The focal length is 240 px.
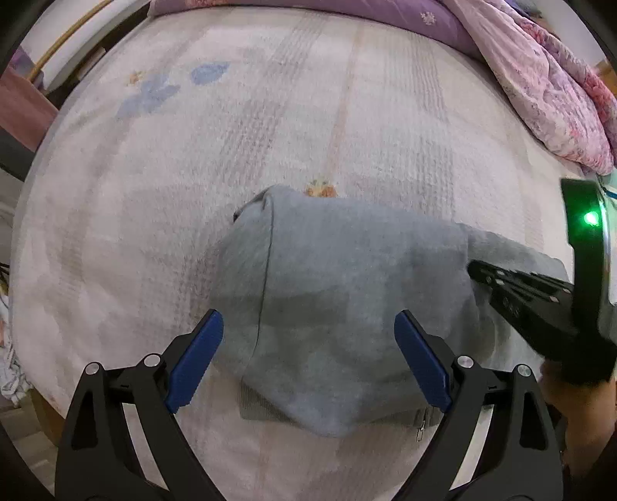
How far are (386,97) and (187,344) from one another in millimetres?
355

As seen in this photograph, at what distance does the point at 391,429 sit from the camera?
0.193 m

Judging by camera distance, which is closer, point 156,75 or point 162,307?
point 162,307

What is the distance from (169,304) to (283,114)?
25.2 centimetres

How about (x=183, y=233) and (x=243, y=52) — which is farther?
(x=243, y=52)

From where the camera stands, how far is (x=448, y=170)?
254 millimetres

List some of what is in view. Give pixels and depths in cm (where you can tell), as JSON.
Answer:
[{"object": "grey sweatshirt", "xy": [346, 292]}, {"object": "white bed cover", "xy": [270, 116], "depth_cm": 25.0}]

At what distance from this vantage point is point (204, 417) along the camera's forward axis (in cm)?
19.1

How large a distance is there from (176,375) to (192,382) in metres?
0.013

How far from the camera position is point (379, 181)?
9.60 inches

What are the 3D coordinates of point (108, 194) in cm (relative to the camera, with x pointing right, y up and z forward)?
(-26.1, 7.2, 21.9)

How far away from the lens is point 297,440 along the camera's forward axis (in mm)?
194

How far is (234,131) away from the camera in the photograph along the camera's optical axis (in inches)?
9.62

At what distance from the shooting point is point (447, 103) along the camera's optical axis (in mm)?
277

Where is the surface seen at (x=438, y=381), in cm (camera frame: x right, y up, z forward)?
(4.8, -4.9, 6.8)

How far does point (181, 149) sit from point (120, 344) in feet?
0.808

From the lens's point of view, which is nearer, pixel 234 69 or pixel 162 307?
pixel 162 307

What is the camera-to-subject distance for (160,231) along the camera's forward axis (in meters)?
0.222
